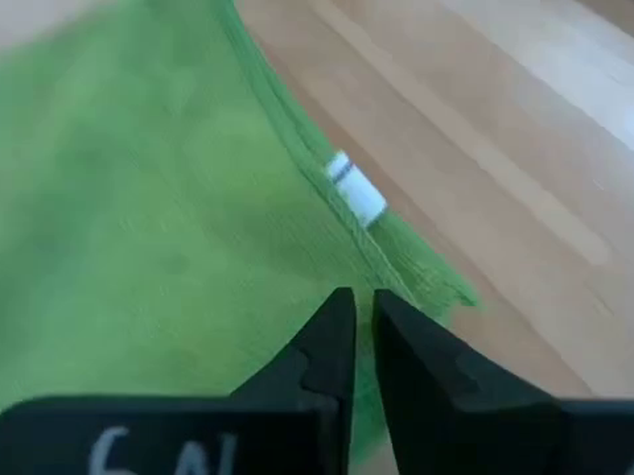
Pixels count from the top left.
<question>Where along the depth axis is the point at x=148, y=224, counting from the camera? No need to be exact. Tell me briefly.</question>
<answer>That's 14 cm.</answer>
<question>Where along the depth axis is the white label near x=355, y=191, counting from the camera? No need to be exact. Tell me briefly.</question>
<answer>That's 14 cm.</answer>
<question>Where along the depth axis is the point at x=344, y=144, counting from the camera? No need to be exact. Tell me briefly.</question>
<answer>That's 16 cm.</answer>
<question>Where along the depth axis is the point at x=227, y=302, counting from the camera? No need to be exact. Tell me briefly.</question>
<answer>That's 12 cm.</answer>
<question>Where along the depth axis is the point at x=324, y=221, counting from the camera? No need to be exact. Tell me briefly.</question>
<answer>That's 13 cm.</answer>
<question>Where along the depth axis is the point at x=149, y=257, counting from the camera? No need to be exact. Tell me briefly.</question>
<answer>That's 13 cm.</answer>
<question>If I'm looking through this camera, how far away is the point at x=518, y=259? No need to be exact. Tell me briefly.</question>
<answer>Around 14 cm.</answer>
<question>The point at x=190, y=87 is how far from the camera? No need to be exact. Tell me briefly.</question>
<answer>Roughly 16 cm.</answer>
